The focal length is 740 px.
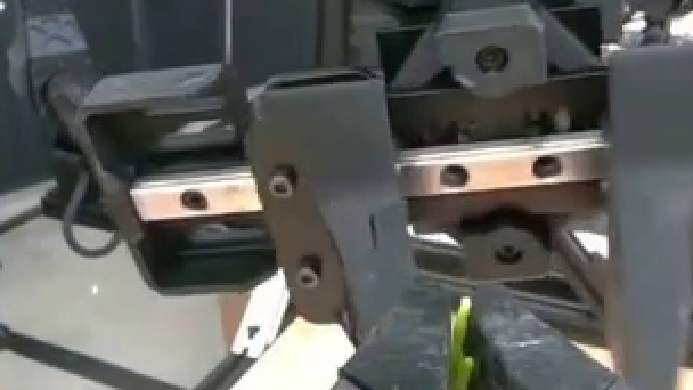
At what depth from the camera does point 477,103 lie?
15.9cm

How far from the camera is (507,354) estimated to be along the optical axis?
0.265 feet

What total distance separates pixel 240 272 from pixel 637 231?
0.103 meters

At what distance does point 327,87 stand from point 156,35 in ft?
9.776

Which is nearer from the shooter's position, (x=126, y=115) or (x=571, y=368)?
(x=571, y=368)

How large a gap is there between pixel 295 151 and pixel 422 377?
79mm

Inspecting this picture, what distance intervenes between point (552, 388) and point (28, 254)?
2647 mm

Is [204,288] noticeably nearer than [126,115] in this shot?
No

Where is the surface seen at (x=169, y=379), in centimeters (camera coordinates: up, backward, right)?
(-46.4, -189.5, -43.9)

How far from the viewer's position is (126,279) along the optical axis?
236.4cm

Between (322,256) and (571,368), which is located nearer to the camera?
(571,368)

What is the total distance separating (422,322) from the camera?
0.296ft

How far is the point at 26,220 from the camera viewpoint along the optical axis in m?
2.751

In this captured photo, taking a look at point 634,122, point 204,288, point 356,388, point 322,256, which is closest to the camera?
point 356,388

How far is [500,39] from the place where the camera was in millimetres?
150

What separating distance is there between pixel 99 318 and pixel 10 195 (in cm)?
104.1

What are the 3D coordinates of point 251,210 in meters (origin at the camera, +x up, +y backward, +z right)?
(-0.004, -0.175, -0.021)

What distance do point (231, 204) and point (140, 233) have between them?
0.080ft

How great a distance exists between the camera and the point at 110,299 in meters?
2.241

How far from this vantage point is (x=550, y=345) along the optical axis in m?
0.083

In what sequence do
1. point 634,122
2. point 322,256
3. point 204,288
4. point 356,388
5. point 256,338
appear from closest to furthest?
point 356,388 → point 634,122 → point 322,256 → point 204,288 → point 256,338

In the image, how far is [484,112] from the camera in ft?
0.526

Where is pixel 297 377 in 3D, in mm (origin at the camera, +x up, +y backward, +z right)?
(-118, -485, -31)
